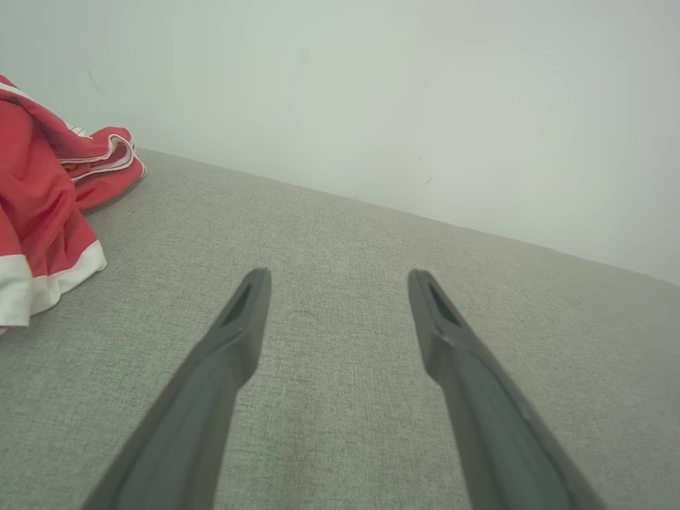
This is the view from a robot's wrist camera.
Question: Tell me how far into the scene point (71, 204) sits, measured from the camera.
[A] 38cm
[B] 22cm
Answer: B

Question: Let me know whether point (132, 357) is farther from the camera than 10cm.
[A] No
[B] Yes
Answer: B

Question: Estimate depth: point (517, 295).
[A] 10cm
[B] 19cm
[C] 36cm
Answer: C

Question: How far would I have to move to get from point (644, 256) to point (132, 357) in a straight line?
[A] 98cm
[B] 58cm
[C] 20cm
[D] 34cm
Answer: A

